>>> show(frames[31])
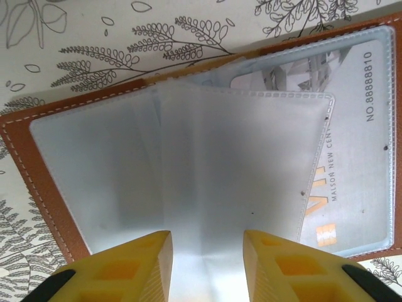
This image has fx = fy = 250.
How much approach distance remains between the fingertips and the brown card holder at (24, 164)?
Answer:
22 millimeters
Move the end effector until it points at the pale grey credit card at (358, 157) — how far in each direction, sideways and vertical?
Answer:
63 millimeters right and 25 millimeters up
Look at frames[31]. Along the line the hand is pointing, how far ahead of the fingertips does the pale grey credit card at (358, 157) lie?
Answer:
21 millimeters
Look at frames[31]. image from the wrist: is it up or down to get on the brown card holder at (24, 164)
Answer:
up
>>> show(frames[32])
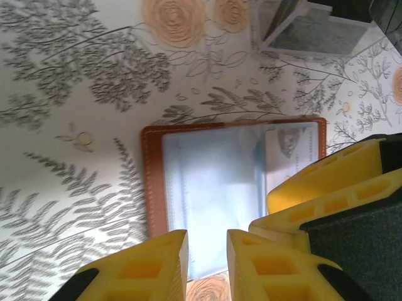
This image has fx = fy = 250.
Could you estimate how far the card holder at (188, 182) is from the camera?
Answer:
159 millimeters
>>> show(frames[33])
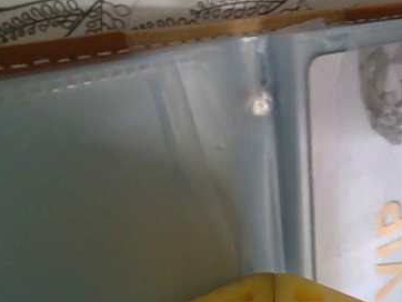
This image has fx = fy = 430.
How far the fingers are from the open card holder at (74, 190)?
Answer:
47 millimeters
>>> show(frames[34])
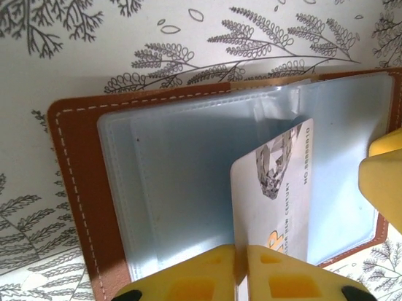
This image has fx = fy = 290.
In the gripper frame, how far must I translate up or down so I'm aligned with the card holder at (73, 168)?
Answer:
29 millimeters up
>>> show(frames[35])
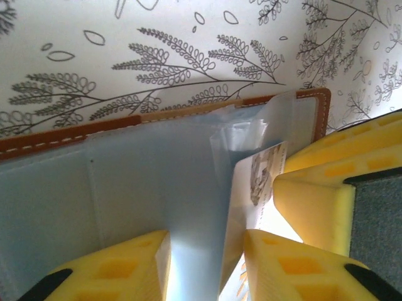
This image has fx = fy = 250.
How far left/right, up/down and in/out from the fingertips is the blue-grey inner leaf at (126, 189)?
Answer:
26 millimeters left, 27 millimeters up and 5 millimeters back
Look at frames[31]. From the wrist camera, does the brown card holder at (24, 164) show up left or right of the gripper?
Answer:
left
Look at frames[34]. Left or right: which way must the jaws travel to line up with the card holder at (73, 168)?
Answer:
left
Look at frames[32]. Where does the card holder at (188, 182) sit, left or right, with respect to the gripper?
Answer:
left
